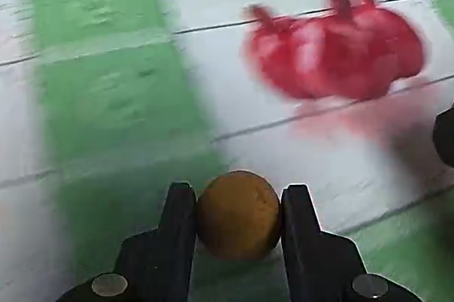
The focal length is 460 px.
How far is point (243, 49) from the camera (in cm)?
19.0
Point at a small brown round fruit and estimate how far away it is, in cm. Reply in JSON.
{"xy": [240, 216], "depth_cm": 11.2}
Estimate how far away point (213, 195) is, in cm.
11.6
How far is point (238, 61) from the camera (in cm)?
18.6
